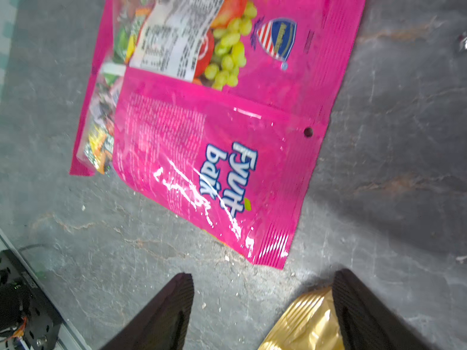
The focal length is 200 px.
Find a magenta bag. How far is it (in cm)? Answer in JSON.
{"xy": [218, 153], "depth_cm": 16.5}
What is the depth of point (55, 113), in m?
0.318
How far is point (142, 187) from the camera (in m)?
0.193
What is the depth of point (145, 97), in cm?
17.9
